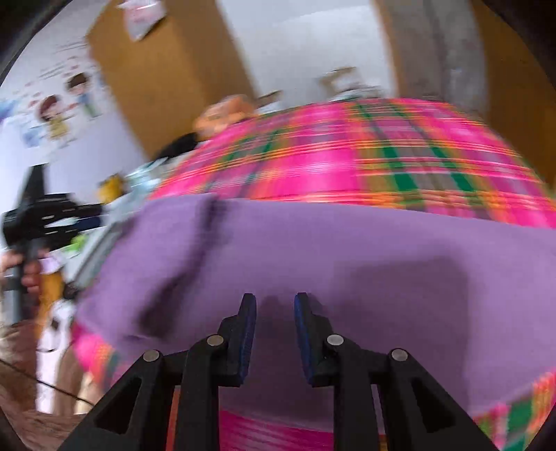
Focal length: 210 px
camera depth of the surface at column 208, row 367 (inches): 2.4
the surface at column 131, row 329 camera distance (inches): 5.7
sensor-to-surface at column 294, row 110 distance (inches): 21.5
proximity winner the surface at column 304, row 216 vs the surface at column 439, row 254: surface at column 439, row 254
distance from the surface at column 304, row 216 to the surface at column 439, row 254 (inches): 4.5
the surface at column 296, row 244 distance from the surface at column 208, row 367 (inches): 4.7
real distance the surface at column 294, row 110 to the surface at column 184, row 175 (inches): 14.6
